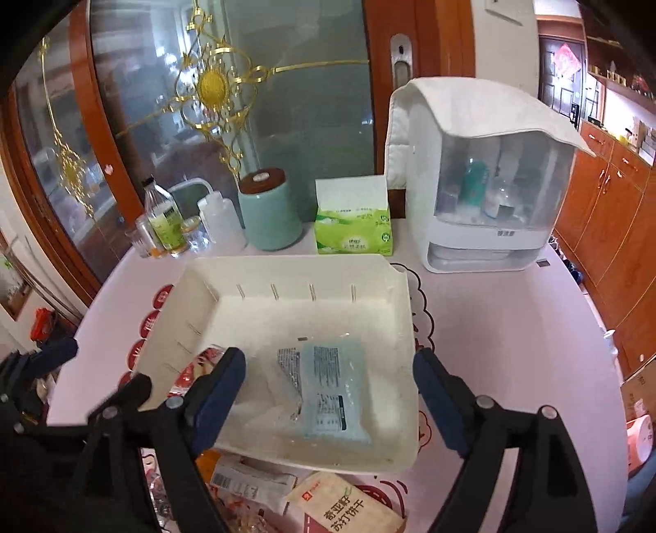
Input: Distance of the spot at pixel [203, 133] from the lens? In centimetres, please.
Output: roughly 39.9 centimetres
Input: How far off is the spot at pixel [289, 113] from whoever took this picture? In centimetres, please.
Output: roughly 38.8 centimetres
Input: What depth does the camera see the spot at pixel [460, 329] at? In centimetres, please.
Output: roughly 31.6 centimetres
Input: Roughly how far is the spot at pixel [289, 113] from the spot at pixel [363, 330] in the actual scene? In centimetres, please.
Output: roughly 40.3 centimetres
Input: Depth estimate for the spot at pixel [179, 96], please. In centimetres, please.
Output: roughly 32.8 centimetres
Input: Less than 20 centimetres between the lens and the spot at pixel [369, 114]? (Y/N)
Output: N
